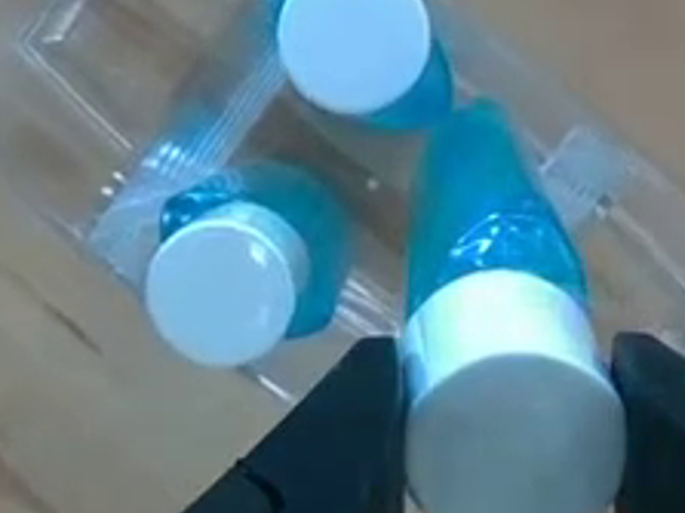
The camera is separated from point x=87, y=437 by 0.258m.
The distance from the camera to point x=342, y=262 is 0.231m.
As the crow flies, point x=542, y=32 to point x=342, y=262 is 0.074m.
